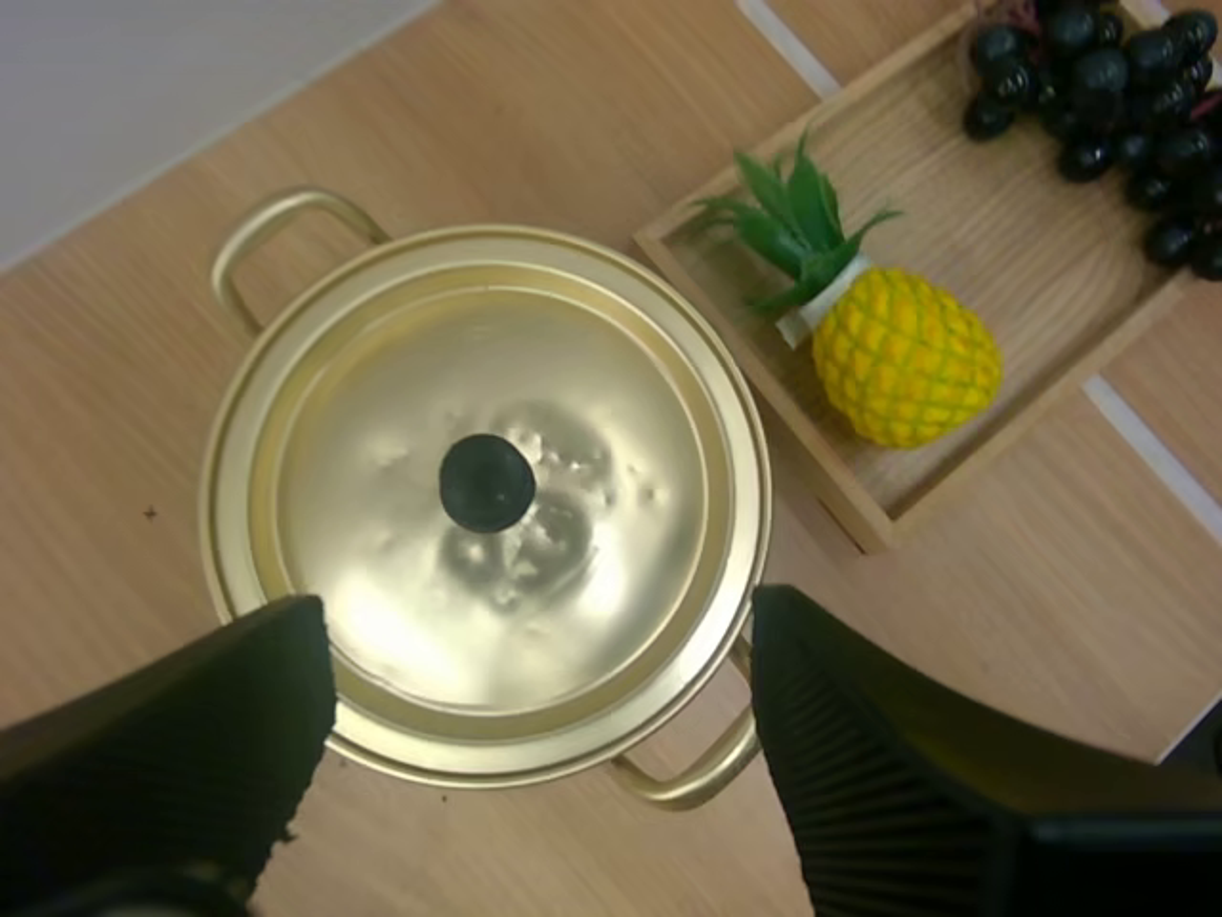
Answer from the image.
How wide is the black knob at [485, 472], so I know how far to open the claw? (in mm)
27

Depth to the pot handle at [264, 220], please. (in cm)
21.6

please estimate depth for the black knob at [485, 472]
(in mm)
199

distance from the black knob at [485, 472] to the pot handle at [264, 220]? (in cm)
10.2

